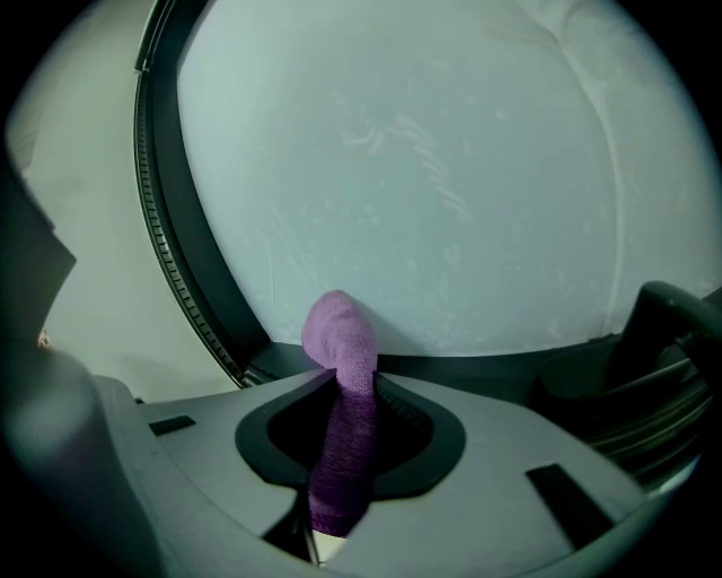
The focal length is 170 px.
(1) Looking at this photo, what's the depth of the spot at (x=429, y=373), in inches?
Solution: About 4.6 in from the camera.
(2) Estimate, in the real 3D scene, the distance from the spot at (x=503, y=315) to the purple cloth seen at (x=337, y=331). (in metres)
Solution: Estimated: 0.108 m.
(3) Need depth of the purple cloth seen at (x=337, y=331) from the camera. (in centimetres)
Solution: Roughly 11.6 cm.
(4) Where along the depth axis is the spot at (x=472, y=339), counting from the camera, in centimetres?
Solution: The depth is 10.2 cm.
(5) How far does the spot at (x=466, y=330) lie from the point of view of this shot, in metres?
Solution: The camera is 0.101 m from the spot at (x=466, y=330).
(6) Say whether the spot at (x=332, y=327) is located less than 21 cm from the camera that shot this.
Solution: yep
